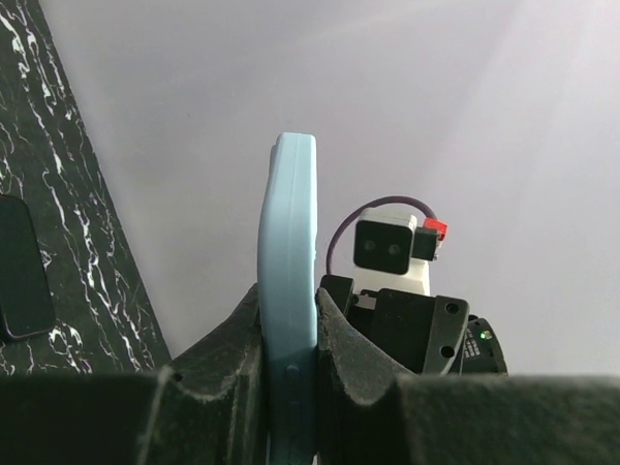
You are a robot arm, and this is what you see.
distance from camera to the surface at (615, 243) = 74.3 centimeters
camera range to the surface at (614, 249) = 74.5 centimeters
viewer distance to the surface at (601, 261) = 75.1 centimeters
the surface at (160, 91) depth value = 71.9 centimeters
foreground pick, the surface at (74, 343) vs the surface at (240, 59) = the surface at (74, 343)
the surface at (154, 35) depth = 70.5 centimeters
